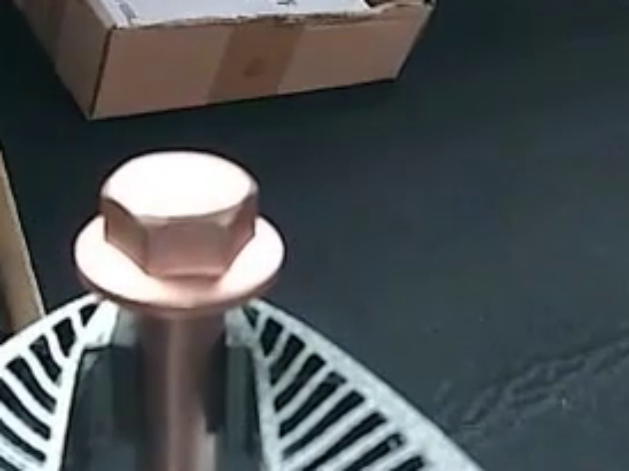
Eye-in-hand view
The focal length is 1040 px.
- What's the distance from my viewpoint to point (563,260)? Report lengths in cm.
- 50.9 centimeters.
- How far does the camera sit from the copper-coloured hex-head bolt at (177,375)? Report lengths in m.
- 0.116 meters.
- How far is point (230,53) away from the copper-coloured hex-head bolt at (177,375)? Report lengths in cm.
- 36.7 centimeters.
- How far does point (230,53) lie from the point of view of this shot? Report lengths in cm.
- 46.9 centimeters.
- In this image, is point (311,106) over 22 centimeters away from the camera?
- Yes.
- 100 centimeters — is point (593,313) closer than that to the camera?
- Yes.
